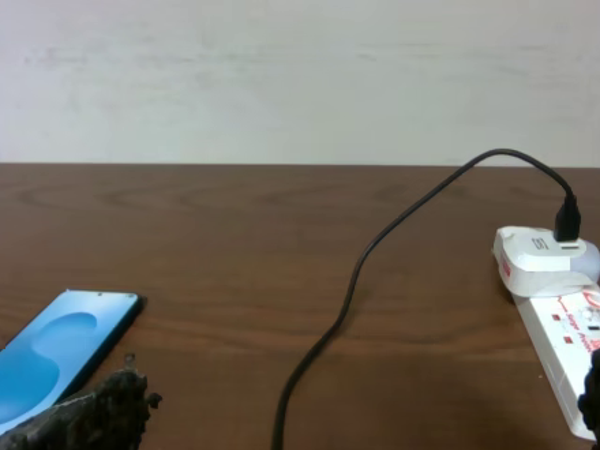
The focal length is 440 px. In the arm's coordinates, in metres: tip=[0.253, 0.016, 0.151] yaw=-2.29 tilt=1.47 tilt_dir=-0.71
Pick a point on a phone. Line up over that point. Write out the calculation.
Phone: at (41, 368)
Going straight down, the gripper lands: below the image
Offset right in the image ~ -0.211 m
Offset up in the image ~ 0.147 m
Image right, in the arm's axes = (cos(yaw), sin(yaw)) = (cos(-2.29), sin(-2.29)) = (-0.659, -0.752)
Image up, in the arm's axes = (-sin(yaw), cos(yaw)) = (0.752, -0.659)
Move = offset right * image right + offset up * image up = -0.211 * (-0.659, -0.752) + 0.147 * (0.752, -0.659) = (0.250, 0.062) m
New position = tip + move = (0.253, 0.016) + (0.250, 0.062) = (0.503, 0.078) m
Distance to move = sqrt(0.250**2 + 0.062**2) = 0.258 m
Lined up before moving (within 0.02 m)? 0.258 >= 0.02, so no
